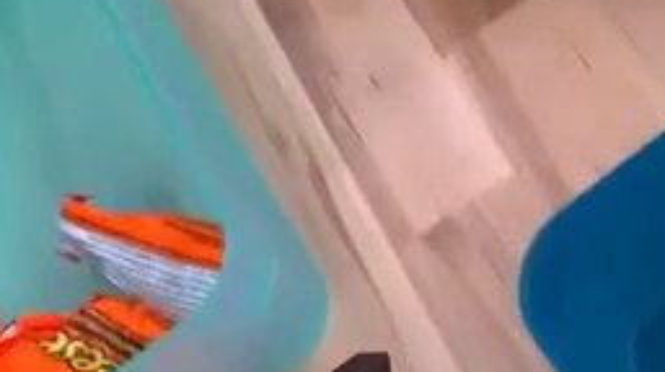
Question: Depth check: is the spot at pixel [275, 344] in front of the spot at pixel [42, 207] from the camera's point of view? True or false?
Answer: true

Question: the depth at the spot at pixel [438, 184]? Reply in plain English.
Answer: It's roughly 258 mm from the lens.

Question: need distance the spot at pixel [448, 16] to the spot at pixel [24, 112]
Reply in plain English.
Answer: It comes to 172 mm.

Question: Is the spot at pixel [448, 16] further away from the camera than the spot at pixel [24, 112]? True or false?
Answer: false

